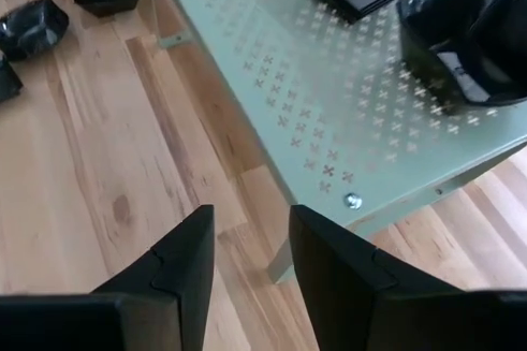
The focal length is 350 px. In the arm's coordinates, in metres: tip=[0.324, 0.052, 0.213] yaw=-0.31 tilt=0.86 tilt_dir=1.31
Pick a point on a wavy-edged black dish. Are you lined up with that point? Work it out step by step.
Wavy-edged black dish: pixel (480, 39)
Spot straight below the gripper: (247, 301)
Gap right in the picture ≈ 0.162 m
Gap up in the picture ≈ 0.151 m
Picture right, in the arm's axes = (cos(yaw), sin(yaw)) = (cos(-0.31), sin(-0.31)) = (0.952, -0.305)
Picture up, in the arm's axes = (-sin(yaw), cos(yaw)) = (0.305, 0.952)
Move = gap right × picture right + gap up × picture up = 0.162 × (0.952, -0.305) + 0.151 × (0.305, 0.952) = (0.200, 0.094) m
Goal = tip + move = (0.324, 0.052) + (0.200, 0.094) = (0.524, 0.146) m
Distance to move = √(0.200² + 0.094²) = 0.221 m
Lined up (within 0.02 m)? 0.221 ≥ 0.02, so no
